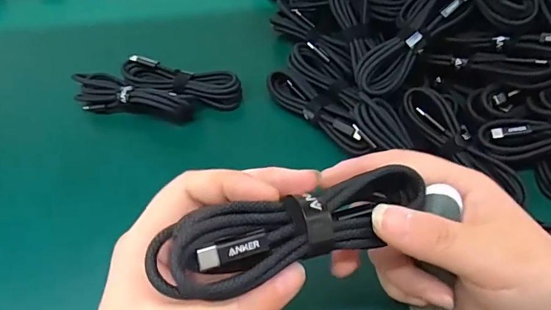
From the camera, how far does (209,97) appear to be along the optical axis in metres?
0.374

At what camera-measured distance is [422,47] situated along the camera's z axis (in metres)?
0.322

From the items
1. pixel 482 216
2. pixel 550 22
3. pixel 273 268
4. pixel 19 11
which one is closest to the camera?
pixel 273 268

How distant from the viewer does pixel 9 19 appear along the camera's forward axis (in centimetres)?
52.9

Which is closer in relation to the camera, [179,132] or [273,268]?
[273,268]

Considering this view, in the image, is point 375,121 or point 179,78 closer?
point 375,121

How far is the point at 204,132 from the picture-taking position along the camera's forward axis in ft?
1.286

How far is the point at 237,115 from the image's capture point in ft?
1.301

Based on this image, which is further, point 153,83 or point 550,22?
point 153,83

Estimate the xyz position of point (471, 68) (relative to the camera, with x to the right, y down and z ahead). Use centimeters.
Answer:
(15.2, -6.8, 32.9)

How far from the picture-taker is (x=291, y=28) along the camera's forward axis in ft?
1.336

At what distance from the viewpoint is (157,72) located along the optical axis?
15.33 inches

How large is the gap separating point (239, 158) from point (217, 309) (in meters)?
0.254

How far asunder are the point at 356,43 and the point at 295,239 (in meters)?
0.236

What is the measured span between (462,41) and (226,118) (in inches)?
8.21

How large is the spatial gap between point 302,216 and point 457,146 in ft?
0.622

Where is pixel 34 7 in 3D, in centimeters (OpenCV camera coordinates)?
(-30.1, -18.5, 52.8)

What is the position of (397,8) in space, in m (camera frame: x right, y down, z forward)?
(0.107, -0.128, 0.371)

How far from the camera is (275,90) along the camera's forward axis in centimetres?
37.4

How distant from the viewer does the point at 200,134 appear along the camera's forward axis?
1.284 feet

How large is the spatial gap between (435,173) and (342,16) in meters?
0.207

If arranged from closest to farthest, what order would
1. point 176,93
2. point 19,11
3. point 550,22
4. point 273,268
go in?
point 273,268, point 550,22, point 176,93, point 19,11
